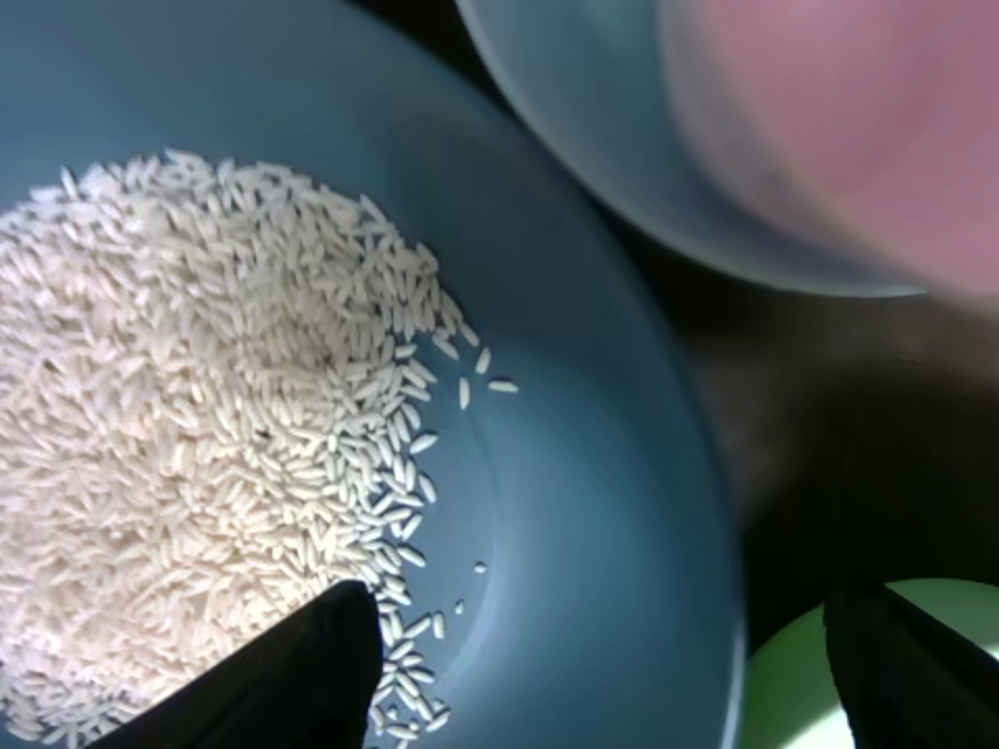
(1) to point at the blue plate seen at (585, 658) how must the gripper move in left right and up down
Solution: 0.2 cm left, 4.5 cm down
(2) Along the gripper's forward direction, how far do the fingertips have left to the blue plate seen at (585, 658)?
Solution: 3.2 cm
